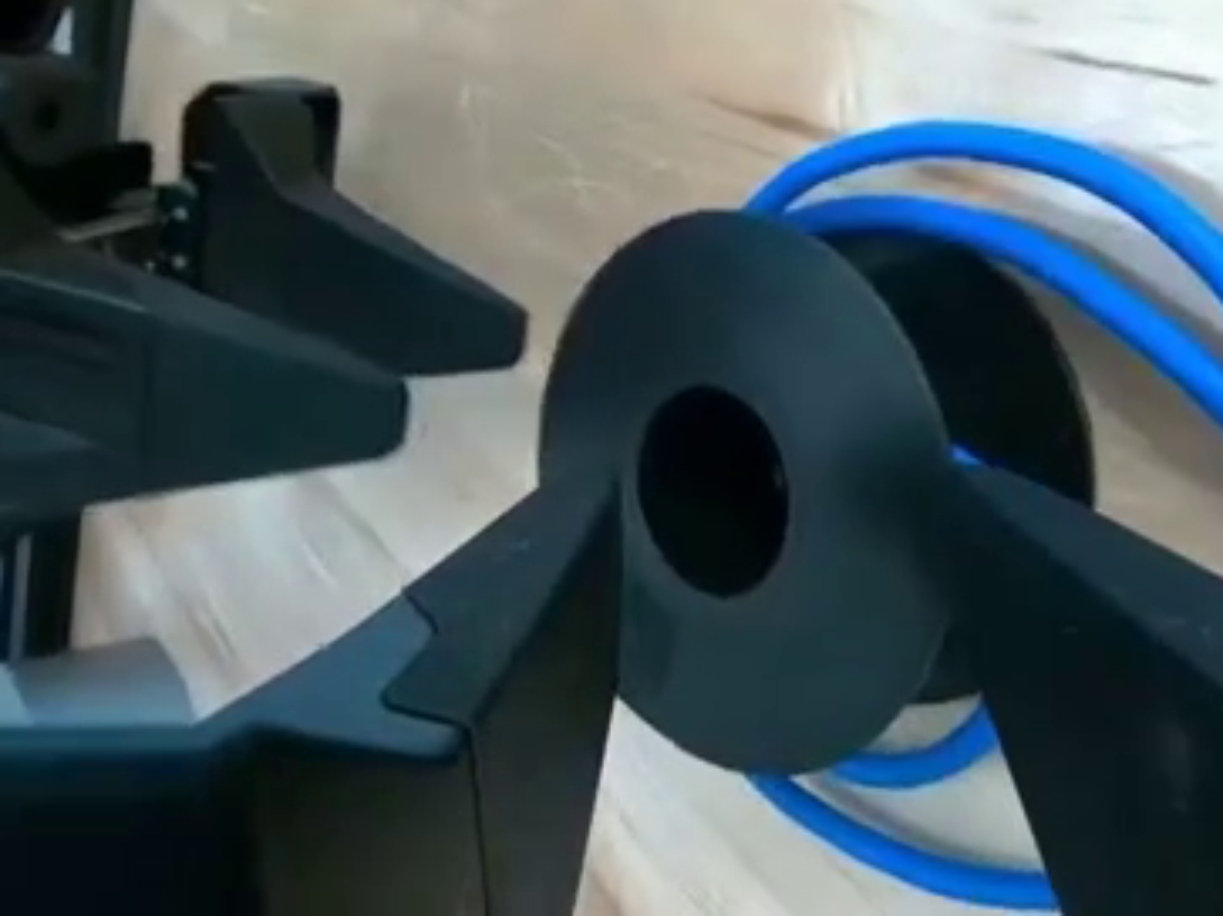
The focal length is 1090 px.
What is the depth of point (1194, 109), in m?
0.123
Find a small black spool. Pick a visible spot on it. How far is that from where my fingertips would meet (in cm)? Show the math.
Where the fingertips would meet: at (799, 496), depth ≈ 10.9 cm
Small black spool: at (746, 395), depth ≈ 12.8 cm
Ahead = object depth − fingertip depth = 12.8 − 10.9 = 1.9 cm
Right of the fingertips ≈ -0.4 cm
Down from the fingertips ≈ -0.9 cm
Straight-line distance = √(ahead² + right² + down²) = √(1.9² + (-0.4)² + (-0.9)²) = 2.1 cm
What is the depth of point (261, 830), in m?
0.035
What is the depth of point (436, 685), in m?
0.061
